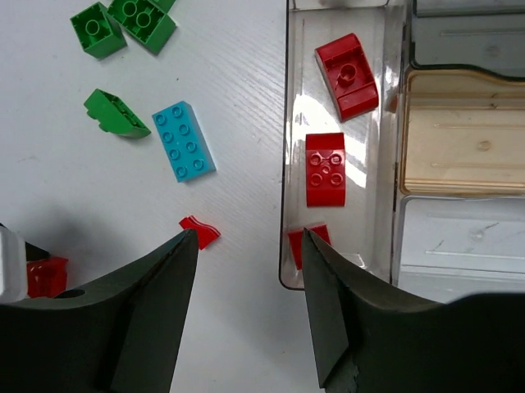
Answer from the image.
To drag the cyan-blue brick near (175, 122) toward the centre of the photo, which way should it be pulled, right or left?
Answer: Right.
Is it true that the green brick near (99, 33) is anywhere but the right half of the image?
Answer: Yes.
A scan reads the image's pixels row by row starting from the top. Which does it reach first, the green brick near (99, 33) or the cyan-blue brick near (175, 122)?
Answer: The green brick.
